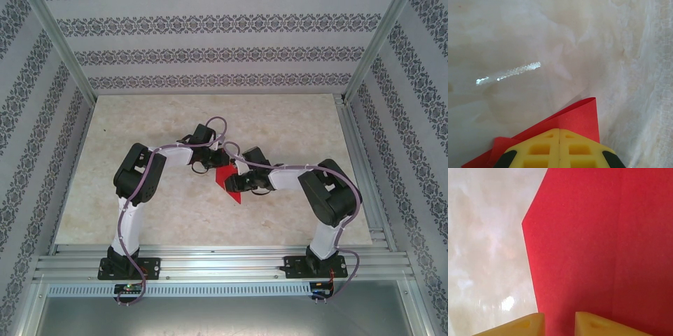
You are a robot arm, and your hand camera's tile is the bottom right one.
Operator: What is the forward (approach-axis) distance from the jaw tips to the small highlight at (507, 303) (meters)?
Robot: 0.023 meters
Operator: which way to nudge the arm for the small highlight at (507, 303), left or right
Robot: left
